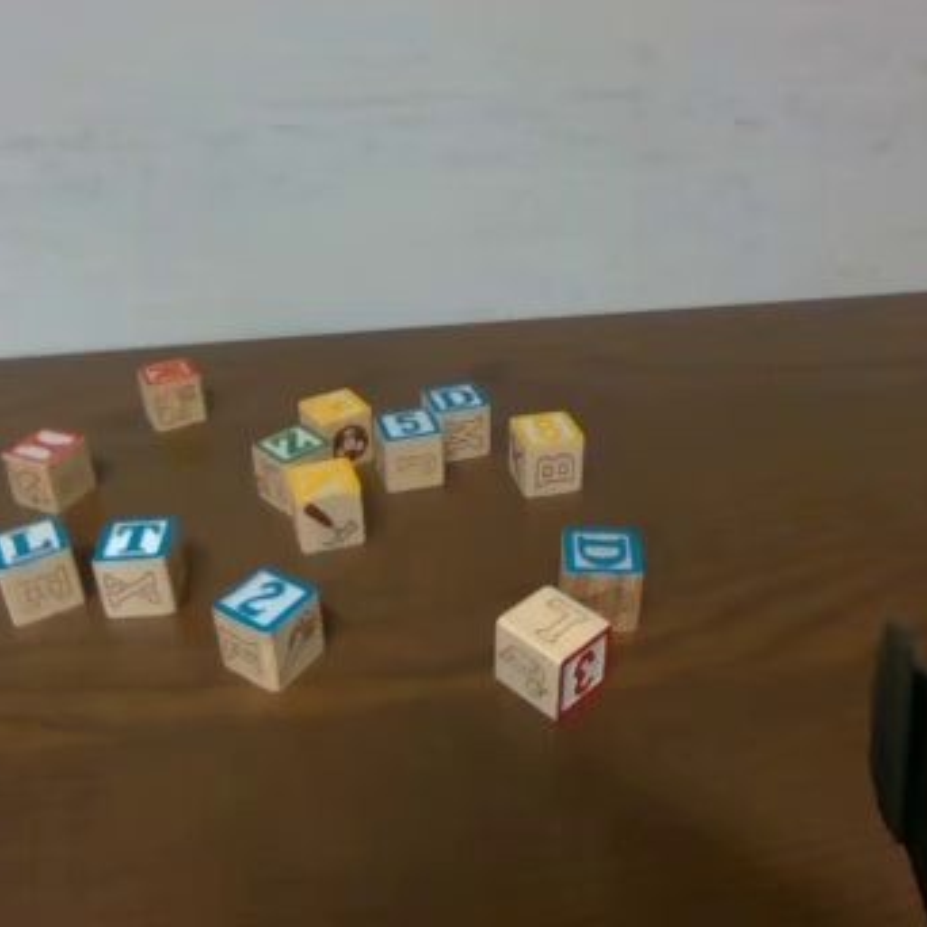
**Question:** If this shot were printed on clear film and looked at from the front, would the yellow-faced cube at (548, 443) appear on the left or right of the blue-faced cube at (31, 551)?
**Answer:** Right

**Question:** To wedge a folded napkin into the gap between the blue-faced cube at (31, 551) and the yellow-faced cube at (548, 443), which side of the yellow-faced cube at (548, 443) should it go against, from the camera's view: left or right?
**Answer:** Left

